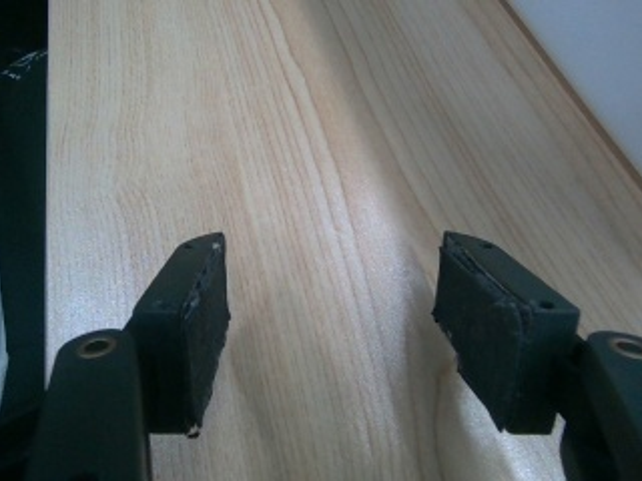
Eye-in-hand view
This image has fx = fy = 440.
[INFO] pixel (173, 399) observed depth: 6.9 cm
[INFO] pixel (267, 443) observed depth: 10.4 cm
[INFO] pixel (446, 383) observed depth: 11.0 cm
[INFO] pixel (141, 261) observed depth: 12.5 cm
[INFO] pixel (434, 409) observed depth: 10.7 cm
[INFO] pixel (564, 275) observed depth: 12.1 cm
